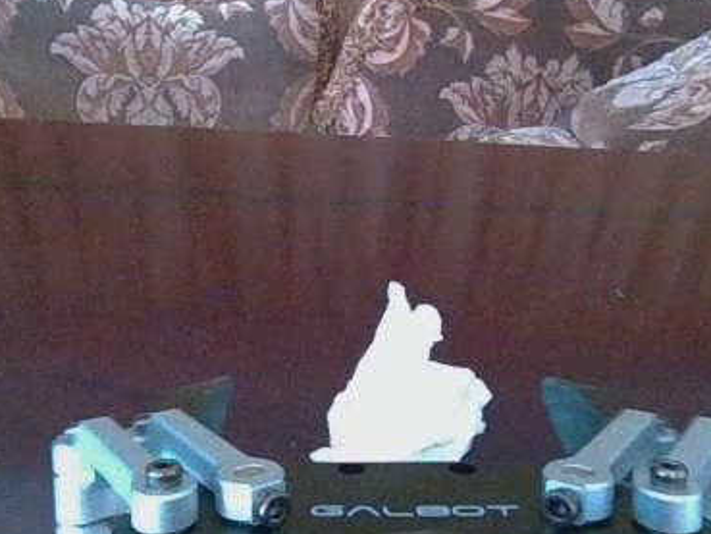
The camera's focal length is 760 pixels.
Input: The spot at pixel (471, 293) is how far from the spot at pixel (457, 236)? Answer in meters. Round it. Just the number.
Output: 0.04
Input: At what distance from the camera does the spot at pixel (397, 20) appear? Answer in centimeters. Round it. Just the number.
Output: 125
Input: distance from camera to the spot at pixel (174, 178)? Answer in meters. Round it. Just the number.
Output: 0.36
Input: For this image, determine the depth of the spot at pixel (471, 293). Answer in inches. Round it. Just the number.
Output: 12
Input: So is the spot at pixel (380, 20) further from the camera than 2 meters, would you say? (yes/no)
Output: No.
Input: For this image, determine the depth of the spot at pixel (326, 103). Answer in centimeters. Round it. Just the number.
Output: 134
